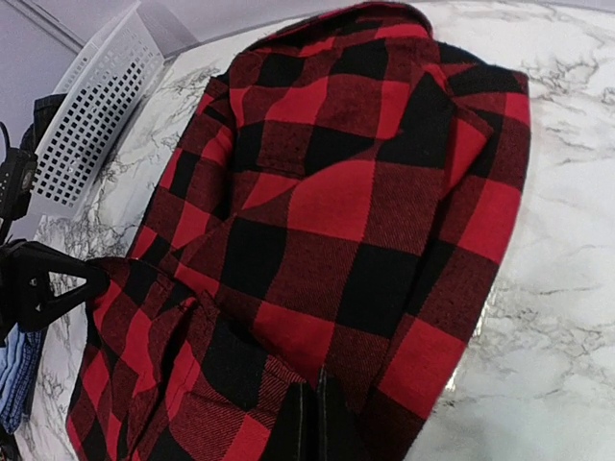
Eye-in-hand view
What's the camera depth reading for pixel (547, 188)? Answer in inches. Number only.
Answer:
5
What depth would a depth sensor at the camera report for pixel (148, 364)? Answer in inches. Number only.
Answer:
7
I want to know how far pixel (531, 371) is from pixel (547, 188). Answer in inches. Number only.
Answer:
3
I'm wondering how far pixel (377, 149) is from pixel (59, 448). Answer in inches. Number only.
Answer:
18
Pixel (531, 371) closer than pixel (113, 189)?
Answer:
yes
